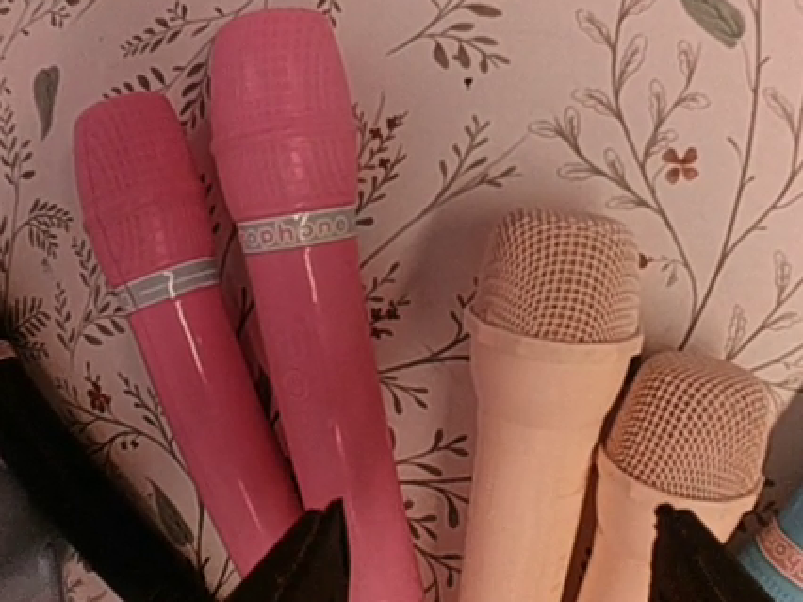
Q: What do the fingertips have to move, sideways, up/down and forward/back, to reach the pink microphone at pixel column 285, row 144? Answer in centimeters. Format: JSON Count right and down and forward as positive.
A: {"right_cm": -5.9, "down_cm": -3.2, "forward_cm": 10.0}
